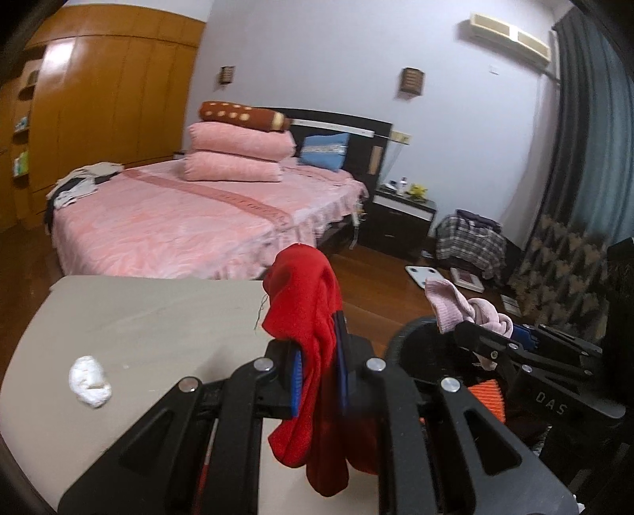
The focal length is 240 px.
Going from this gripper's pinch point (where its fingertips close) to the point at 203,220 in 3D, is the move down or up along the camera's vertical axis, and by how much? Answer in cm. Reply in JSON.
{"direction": "up", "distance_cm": 17.2}

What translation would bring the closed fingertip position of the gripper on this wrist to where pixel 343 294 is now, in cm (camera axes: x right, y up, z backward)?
(13.4, -15.3, -121.2)

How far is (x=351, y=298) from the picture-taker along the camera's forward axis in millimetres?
1316

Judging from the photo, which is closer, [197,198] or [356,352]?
[356,352]

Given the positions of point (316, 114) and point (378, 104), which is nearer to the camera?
point (378, 104)

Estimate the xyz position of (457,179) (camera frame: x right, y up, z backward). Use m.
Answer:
(1.188, 0.698, -1.780)

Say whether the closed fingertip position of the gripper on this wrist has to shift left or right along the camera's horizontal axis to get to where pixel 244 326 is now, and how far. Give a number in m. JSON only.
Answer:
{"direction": "left", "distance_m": 0.112}

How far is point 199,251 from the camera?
0.610 metres

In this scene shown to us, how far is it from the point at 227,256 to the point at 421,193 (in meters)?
1.690

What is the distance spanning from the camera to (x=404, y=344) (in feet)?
1.156

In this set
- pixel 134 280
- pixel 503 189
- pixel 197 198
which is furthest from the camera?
pixel 503 189

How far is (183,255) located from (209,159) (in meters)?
0.855

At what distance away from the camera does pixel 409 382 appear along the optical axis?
6.7 centimetres

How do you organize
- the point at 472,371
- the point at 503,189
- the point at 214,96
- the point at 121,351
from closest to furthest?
the point at 121,351
the point at 472,371
the point at 503,189
the point at 214,96

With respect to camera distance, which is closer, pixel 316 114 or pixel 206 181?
pixel 206 181

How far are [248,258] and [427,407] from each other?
2.538 ft

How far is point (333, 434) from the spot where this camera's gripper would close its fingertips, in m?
0.061

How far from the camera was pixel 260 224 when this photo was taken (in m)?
0.850

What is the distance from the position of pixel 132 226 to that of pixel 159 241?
0.170 meters

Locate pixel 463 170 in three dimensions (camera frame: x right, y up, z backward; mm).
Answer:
(1234, 774, -1729)

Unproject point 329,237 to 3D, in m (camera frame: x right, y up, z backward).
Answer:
(0.056, 0.130, -1.386)

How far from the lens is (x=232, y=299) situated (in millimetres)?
388

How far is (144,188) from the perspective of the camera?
38.95 inches

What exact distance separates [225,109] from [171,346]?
1306 millimetres

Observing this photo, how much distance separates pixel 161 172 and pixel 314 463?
1.851m

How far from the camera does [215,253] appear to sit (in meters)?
0.646

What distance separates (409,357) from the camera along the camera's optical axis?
36.8cm
